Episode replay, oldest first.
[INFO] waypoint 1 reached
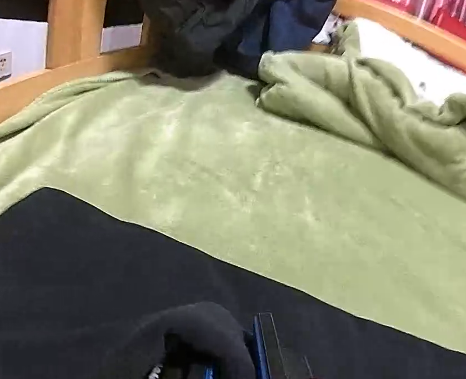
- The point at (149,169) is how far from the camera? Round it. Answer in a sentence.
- Measured from the camera, the point at (149,169) is 35 cm away.
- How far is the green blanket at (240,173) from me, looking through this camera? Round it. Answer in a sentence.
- The range from the camera to the green blanket at (240,173) is 38 cm.
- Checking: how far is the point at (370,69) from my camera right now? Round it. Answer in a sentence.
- The distance from the camera to the point at (370,69) is 54 cm.
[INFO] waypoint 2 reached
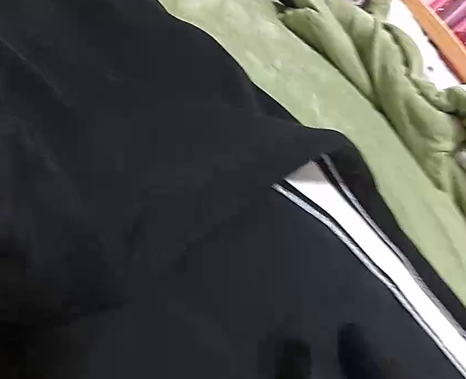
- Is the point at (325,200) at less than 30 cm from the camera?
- yes
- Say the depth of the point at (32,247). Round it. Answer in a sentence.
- The depth of the point at (32,247) is 6 cm.
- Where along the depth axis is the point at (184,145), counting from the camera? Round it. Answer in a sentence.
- The image puts the point at (184,145) at a depth of 13 cm.
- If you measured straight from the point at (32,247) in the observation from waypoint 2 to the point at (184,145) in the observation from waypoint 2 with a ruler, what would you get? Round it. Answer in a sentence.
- The point at (184,145) in the observation from waypoint 2 lies at a distance from the point at (32,247) in the observation from waypoint 2 of about 8 cm.
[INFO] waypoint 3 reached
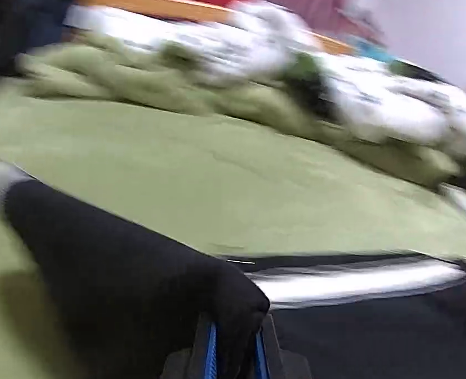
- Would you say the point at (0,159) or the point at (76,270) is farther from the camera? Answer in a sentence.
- Between the point at (0,159) and the point at (76,270), the greater distance from the camera belongs to the point at (0,159).
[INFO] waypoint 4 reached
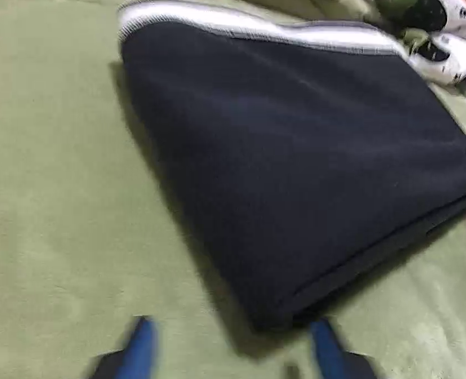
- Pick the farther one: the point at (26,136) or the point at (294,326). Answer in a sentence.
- Of the point at (26,136) and the point at (294,326), the more distant from the viewpoint is the point at (26,136).
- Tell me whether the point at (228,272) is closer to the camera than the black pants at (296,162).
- yes
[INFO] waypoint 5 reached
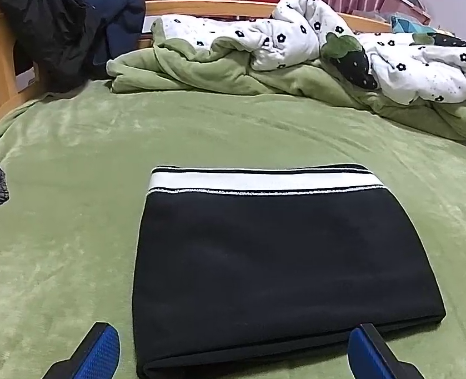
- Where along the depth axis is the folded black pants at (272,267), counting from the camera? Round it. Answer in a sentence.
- The distance between the camera and the folded black pants at (272,267) comes out to 35 cm.
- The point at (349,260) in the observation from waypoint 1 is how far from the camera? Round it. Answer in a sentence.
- The point at (349,260) in the observation from waypoint 1 has a depth from the camera of 29 cm.
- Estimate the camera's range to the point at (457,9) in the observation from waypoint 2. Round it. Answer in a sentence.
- From where the picture was taken, the point at (457,9) in the observation from waypoint 2 is about 159 cm away.
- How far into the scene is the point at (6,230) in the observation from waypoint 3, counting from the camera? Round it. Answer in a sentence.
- The distance from the camera to the point at (6,230) in the observation from waypoint 3 is 34 cm.
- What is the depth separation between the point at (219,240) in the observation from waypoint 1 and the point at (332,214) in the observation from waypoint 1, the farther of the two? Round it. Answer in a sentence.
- The depth of the point at (332,214) in the observation from waypoint 1 exceeds that of the point at (219,240) in the observation from waypoint 1 by 7 cm.
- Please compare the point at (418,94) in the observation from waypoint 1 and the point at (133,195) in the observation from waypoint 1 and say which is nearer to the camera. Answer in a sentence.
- Measured from the camera, the closer of the point at (418,94) in the observation from waypoint 1 and the point at (133,195) in the observation from waypoint 1 is the point at (133,195) in the observation from waypoint 1.
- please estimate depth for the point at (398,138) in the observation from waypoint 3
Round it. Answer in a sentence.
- Along the camera's viewing axis, the point at (398,138) in the observation from waypoint 3 is 77 cm out.
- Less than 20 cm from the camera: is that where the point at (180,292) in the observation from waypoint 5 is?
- no
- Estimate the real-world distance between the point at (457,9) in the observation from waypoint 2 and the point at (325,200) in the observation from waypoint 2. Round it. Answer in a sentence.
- From the point at (457,9) in the observation from waypoint 2 to the point at (325,200) in the observation from waypoint 2 it is 226 cm.
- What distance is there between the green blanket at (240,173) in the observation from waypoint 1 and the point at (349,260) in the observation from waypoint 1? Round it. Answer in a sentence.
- The estimated distance from the point at (349,260) in the observation from waypoint 1 to the green blanket at (240,173) in the observation from waypoint 1 is 15 cm.
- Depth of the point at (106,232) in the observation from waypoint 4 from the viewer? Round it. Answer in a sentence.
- From the lens, the point at (106,232) in the observation from waypoint 4 is about 18 cm away.
